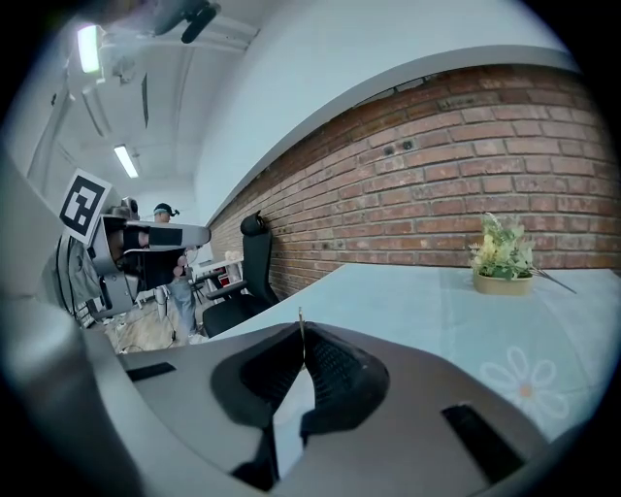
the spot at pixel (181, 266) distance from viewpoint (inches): 6.4
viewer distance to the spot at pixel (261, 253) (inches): 39.9
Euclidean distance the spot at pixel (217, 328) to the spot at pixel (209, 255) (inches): 126.0
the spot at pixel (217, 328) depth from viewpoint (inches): 30.4
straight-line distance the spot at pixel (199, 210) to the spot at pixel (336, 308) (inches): 149.8
